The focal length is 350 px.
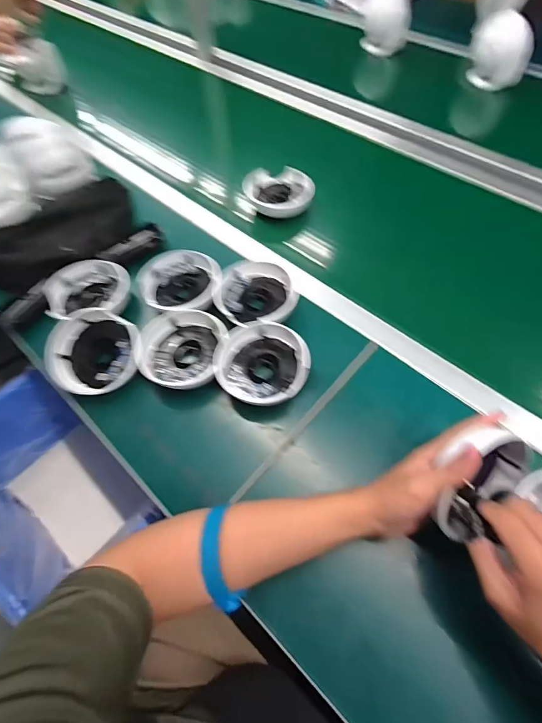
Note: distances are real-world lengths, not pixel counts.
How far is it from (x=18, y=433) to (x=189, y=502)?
1.760 feet

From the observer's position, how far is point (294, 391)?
466 millimetres

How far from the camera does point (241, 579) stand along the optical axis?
1.114 ft

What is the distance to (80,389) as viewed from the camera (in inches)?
18.89

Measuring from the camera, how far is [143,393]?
19.38 inches

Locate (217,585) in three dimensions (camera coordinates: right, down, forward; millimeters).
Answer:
(-48, 205, 332)

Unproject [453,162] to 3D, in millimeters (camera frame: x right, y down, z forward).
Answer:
(408, -444, 769)

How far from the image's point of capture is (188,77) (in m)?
1.252

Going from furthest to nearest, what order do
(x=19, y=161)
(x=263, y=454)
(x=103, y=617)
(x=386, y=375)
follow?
1. (x=19, y=161)
2. (x=386, y=375)
3. (x=263, y=454)
4. (x=103, y=617)

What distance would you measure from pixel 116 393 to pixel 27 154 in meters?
0.486

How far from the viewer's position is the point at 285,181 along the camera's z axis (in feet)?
2.226

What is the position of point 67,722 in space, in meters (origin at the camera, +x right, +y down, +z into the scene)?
(-0.124, 0.220, 0.226)

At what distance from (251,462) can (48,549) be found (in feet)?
1.802

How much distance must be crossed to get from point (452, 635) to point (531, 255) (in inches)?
26.37

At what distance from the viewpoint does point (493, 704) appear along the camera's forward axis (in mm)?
304

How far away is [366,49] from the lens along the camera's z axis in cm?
97.7

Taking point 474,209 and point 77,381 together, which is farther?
point 474,209

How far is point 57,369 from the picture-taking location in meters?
0.480

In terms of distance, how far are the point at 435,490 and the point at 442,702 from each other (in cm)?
19.3

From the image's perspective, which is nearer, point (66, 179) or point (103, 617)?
point (103, 617)

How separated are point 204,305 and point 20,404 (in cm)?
49.5

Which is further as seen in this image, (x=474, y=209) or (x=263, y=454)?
(x=474, y=209)

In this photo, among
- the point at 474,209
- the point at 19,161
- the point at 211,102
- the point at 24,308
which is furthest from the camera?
the point at 211,102
